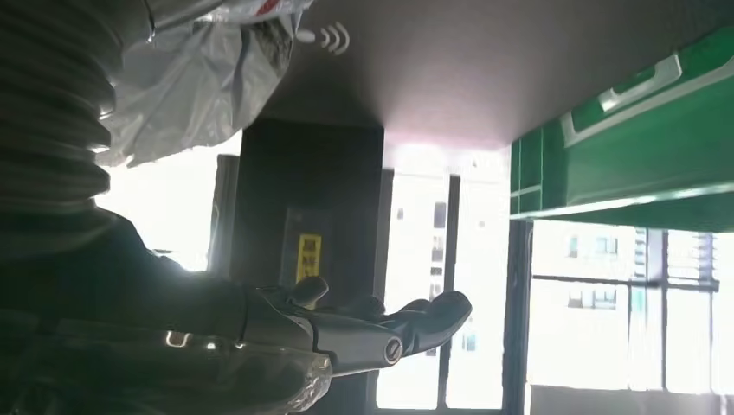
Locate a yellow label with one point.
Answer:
(307, 251)

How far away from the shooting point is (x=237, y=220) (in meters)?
0.408

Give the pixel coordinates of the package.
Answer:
[199,78]

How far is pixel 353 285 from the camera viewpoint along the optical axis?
0.412m
